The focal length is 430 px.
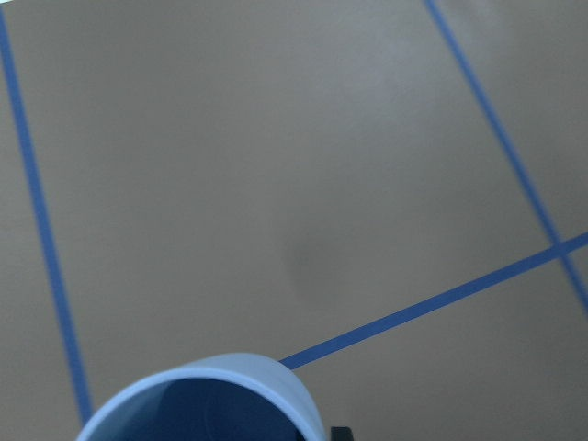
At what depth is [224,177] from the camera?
0.363 m

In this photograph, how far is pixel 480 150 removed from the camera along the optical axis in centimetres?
38.6

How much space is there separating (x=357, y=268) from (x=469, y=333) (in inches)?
4.02

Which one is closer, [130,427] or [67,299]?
[130,427]

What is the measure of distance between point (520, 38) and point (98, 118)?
40.6 centimetres

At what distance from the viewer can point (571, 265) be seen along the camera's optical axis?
1.188ft

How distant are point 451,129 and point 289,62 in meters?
0.160

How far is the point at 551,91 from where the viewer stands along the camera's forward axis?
1.335 ft

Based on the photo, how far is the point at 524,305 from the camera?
35.2 centimetres

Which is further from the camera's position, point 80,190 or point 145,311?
point 80,190

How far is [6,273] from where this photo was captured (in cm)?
33.1

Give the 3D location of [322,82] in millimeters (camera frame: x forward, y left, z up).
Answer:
(393, -26, 130)

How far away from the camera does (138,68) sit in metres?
0.385

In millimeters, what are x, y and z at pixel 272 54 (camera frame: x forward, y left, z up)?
(397, 21, 157)

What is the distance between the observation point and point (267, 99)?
1.264ft

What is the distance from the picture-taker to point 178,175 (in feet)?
1.184

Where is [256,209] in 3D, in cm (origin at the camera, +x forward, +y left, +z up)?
(35.8, 3.2, 1.1)

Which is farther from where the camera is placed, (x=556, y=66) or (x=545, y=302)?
(x=556, y=66)

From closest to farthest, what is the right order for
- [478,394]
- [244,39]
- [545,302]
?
[478,394], [545,302], [244,39]

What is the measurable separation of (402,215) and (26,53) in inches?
14.34

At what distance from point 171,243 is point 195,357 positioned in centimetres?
9.1

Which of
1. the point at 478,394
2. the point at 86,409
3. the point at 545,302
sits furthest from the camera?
the point at 545,302

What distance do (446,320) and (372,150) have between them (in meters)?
0.156
